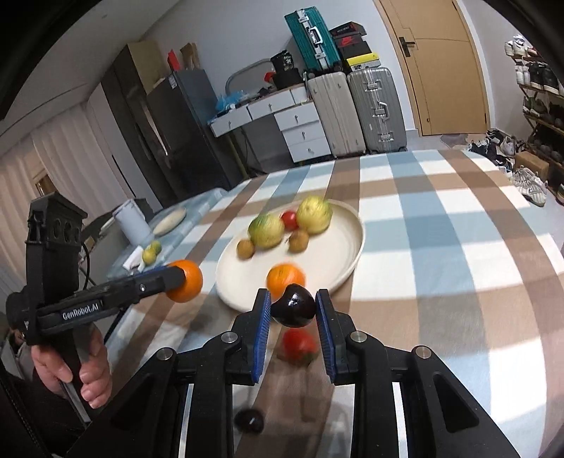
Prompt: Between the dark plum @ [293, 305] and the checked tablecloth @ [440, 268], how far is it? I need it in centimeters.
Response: I'd say 16.8cm.

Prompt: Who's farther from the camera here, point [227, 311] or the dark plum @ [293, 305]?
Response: I think point [227, 311].

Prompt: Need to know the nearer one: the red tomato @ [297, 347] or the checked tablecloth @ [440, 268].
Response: I'd say the red tomato.

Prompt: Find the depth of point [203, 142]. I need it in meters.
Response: 1.815m or so.

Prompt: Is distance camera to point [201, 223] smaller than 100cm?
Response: yes

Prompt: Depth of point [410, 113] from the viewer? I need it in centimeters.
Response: Looks like 162.3cm.

